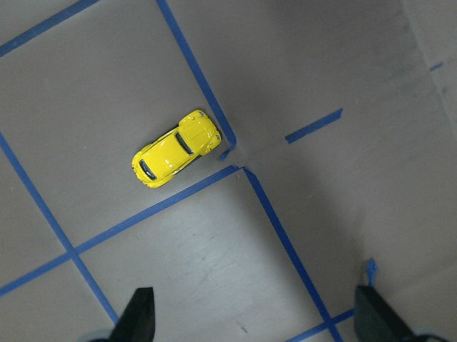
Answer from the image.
the yellow beetle car @ x=196, y=135 end-to-end length (mm): 103
the yellow beetle car @ x=196, y=135 width (mm): 41
